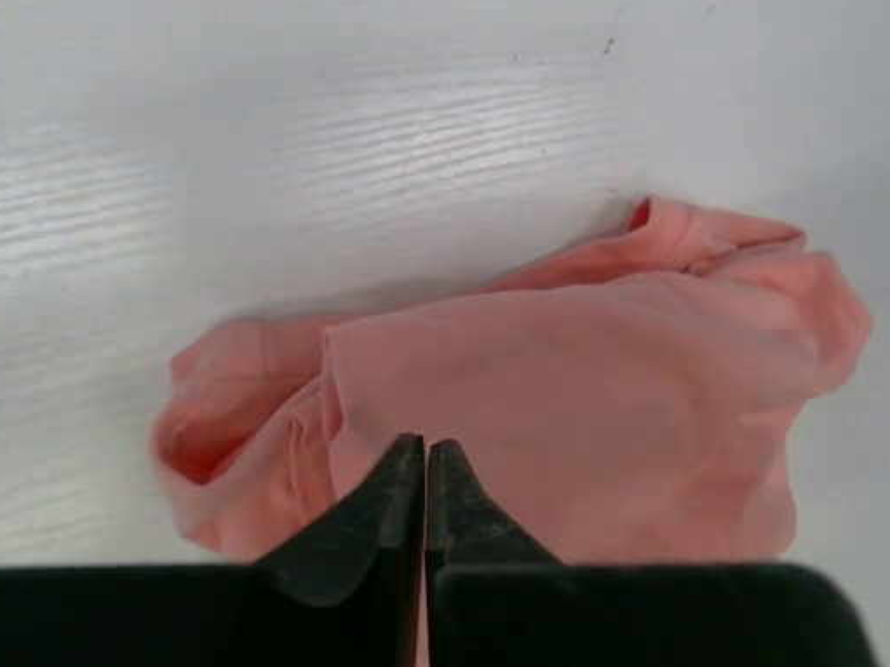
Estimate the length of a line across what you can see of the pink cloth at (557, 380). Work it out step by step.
Actual size ≈ 22.5 cm
Edge pixels: (175, 380), (843, 380)
Size in pixels = 843 - 175 = 668 px
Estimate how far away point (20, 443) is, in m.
0.203
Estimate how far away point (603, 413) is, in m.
0.205
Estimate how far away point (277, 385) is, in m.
0.207
